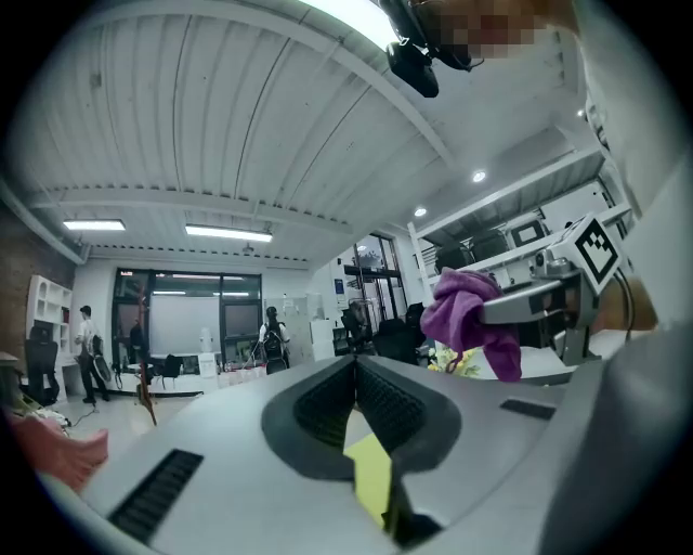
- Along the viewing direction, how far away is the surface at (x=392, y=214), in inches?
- About 95.2 inches.
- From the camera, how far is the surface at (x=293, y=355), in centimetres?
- The depth is 312.9 centimetres.
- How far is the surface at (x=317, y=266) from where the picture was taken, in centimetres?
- The depth is 417.3 centimetres.
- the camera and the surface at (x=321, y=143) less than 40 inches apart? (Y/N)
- N
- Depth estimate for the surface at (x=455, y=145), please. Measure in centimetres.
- Somewhere near 144.5 centimetres.
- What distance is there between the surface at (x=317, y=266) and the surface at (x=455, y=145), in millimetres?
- I'd say 3677 millimetres.
